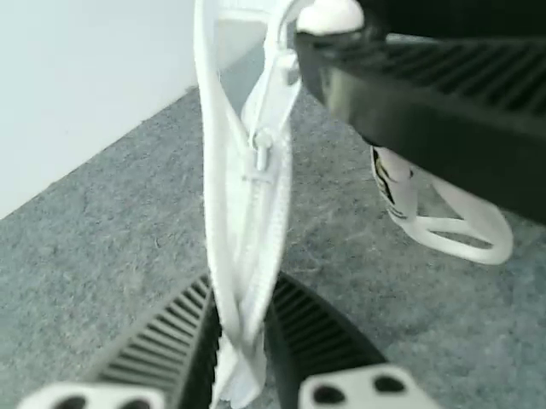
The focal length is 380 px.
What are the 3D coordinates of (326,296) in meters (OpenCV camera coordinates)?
(0.034, 0.057, 0.250)

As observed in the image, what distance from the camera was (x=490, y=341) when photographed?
0.713 feet

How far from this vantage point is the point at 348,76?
6.7cm

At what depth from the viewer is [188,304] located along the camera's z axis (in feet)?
0.325

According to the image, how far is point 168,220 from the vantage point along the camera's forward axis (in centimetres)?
30.6

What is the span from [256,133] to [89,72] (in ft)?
1.214

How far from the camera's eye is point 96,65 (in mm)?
396

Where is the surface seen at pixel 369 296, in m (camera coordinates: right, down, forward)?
(0.061, 0.056, 0.243)

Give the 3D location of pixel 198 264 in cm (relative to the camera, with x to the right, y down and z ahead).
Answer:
(-5.5, 4.1, 28.1)

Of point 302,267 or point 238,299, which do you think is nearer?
point 238,299

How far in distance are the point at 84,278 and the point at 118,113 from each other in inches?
7.54

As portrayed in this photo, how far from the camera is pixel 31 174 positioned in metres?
0.418

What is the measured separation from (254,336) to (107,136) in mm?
375

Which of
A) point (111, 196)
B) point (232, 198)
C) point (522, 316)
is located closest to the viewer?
point (232, 198)

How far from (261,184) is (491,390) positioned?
191 millimetres

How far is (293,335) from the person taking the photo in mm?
89

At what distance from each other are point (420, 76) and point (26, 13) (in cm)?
39.0

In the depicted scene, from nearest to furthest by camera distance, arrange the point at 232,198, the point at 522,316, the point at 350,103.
the point at 350,103, the point at 232,198, the point at 522,316

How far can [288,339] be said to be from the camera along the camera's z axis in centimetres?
8.8

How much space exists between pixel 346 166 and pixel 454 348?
140 millimetres

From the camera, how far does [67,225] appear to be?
13.21 inches

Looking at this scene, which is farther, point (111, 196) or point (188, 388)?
point (111, 196)
